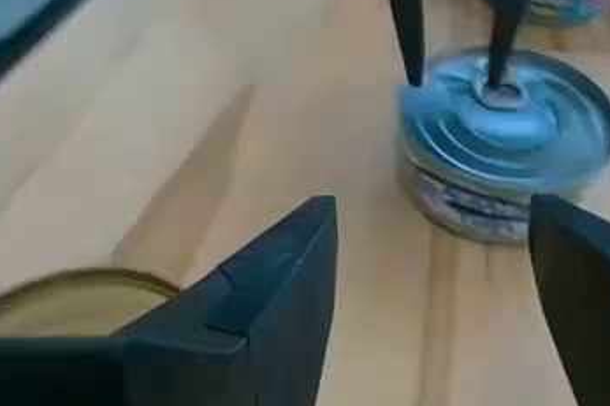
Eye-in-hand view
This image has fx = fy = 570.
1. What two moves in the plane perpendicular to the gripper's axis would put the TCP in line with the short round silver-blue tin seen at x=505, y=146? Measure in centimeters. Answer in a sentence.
Shift 3.2 cm right and 2.7 cm down.
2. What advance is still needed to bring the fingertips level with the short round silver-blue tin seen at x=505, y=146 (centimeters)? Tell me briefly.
9.6 cm from the fingertips.
